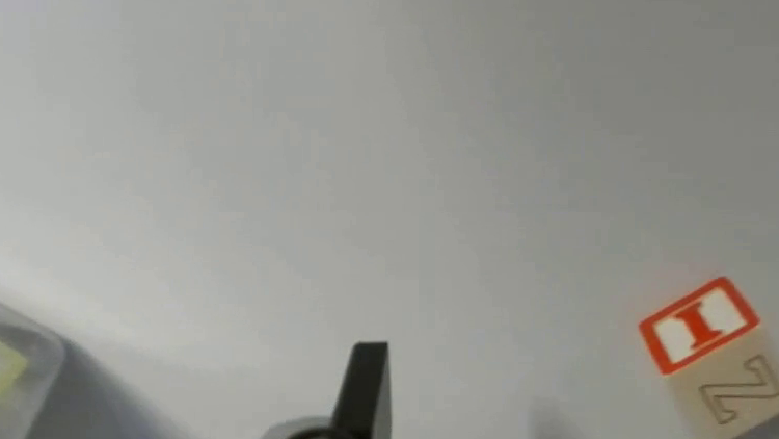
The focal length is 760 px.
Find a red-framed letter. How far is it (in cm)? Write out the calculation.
Pixel: (726, 368)
Edges: (683, 296), (753, 429)
Apparent span = sqrt((753 - 683)^2 + (429 - 296)^2) = 150 px
Actual span: about 4.3 cm
Distance from the camera = focal length * actual span / apparent span = 760 * 4.3 / 150 = 21.8 cm
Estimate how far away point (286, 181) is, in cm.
21.1
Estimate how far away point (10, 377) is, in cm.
22.3
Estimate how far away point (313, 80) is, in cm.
19.9
